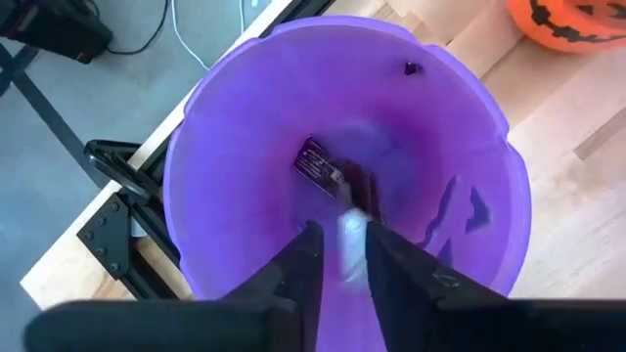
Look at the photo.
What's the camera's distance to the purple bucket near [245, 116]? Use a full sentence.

The estimated depth of the purple bucket near [245, 116] from the camera is 19.6 cm.

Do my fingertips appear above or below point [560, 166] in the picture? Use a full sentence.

The fingertips appear below point [560, 166] in the picture.

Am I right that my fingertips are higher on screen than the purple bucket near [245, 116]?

No.

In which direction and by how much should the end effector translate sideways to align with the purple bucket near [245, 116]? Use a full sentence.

The left-right offset of the purple bucket near [245, 116] with respect to the end effector is 5.4 cm left.

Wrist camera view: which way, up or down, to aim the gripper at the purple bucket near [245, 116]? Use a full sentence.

For the jaws to point directly at the purple bucket near [245, 116], the camera frame direction is up.

